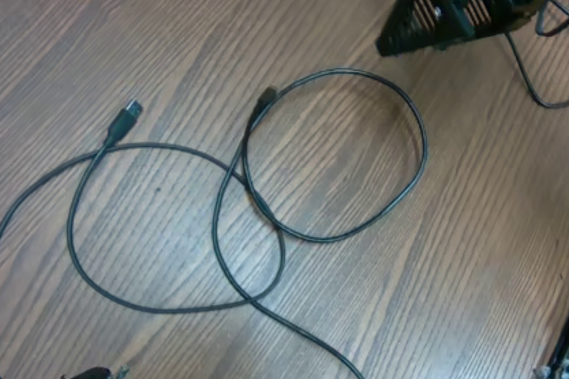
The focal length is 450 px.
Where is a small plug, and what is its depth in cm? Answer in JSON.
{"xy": [123, 123], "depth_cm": 40.4}
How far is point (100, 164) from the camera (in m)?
0.40
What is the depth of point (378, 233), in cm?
45.4
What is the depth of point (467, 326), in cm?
46.4
